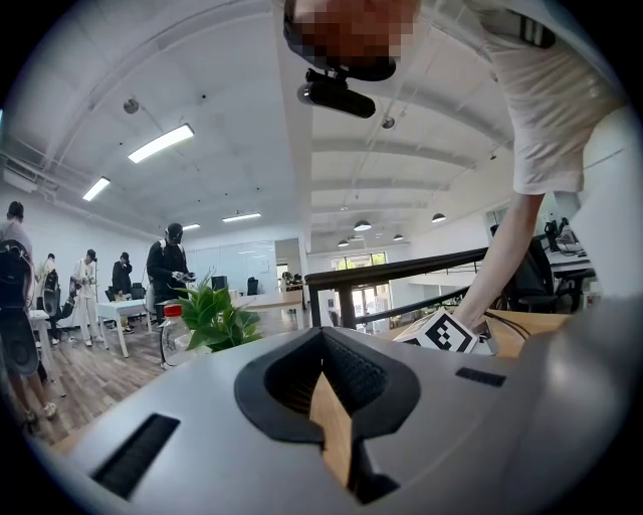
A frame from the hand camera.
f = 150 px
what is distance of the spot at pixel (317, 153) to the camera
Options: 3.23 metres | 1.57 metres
3.23 metres
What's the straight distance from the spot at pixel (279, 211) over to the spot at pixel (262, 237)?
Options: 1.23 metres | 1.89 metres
1.23 metres
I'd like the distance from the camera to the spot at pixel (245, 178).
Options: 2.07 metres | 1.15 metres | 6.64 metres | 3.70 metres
3.70 metres
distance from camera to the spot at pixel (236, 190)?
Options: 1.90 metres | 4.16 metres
4.16 metres
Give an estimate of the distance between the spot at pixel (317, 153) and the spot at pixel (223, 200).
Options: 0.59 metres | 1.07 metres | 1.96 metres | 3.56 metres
3.56 metres
